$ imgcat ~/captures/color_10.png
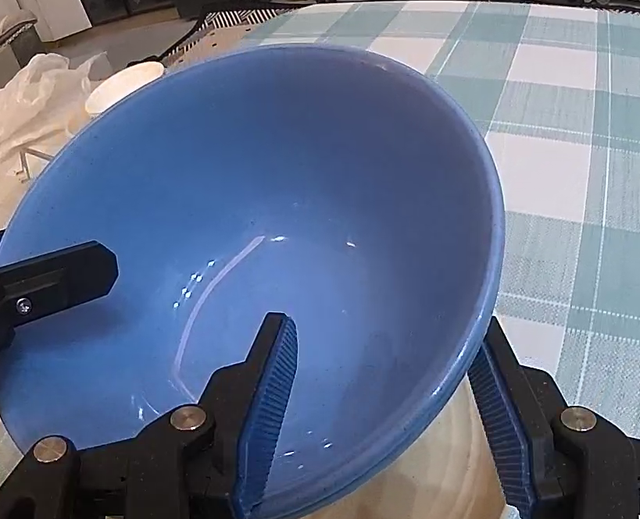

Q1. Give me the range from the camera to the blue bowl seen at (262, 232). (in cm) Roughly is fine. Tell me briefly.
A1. Roughly 21 centimeters from the viewpoint.

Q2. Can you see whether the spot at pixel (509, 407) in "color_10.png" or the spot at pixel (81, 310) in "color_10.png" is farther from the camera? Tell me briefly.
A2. That would be the spot at pixel (81, 310) in "color_10.png".

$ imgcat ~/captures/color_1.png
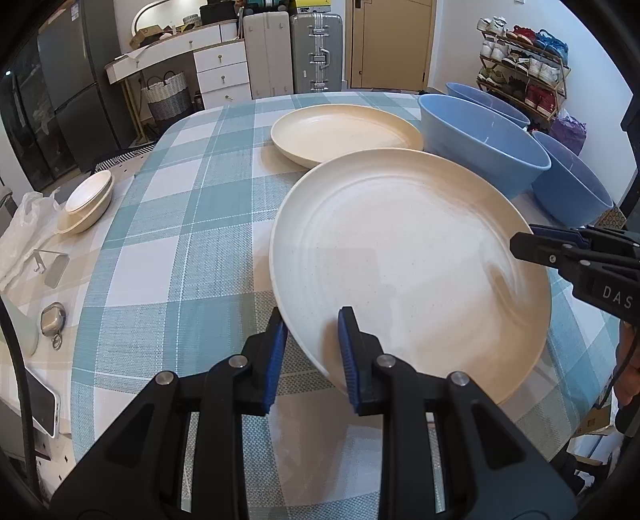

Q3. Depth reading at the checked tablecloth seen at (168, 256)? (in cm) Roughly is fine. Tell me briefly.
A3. Depth: 23 centimeters.

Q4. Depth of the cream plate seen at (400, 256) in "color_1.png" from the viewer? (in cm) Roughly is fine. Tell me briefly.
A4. That's 16 centimeters.

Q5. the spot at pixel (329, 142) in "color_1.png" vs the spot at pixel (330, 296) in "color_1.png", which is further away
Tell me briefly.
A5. Probably the spot at pixel (329, 142) in "color_1.png".

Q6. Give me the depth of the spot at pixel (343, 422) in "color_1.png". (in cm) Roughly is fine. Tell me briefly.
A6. The spot at pixel (343, 422) in "color_1.png" sits about 14 centimeters away.

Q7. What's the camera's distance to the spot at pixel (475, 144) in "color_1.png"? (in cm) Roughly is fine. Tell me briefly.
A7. It's 19 centimeters away.

